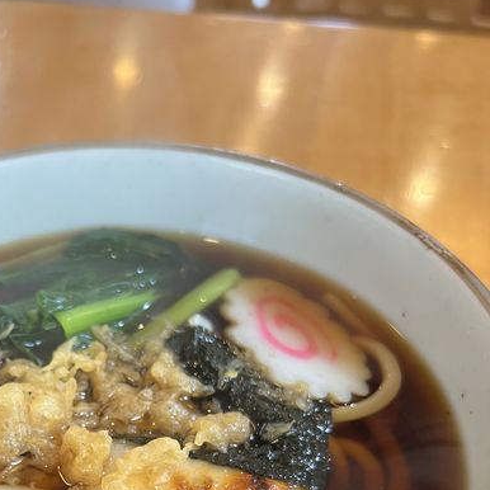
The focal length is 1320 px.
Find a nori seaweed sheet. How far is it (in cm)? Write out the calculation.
Location: (262, 411)
Edges: (178, 331), (325, 485)
Apparent size = sqrt((325 - 178)**2 + (485 - 331)**2) = 213 px
Real size ~ 5.0 cm
Depth = focal length * real size / apparent size = 1320 * 5.0 / 213 = 31.0 cm
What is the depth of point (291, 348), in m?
0.331
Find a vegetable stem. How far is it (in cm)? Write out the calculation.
Location: (189, 304)
Edges: (136, 342), (238, 271)
Apparent size = sqrt((238 - 136)**2 + (342 - 271)**2) = 124 px
Real size ~ 3.2 cm
Depth = focal length * real size / apparent size = 1320 * 3.2 / 124 = 34.1 cm
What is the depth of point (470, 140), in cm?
43.9
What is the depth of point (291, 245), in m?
0.343
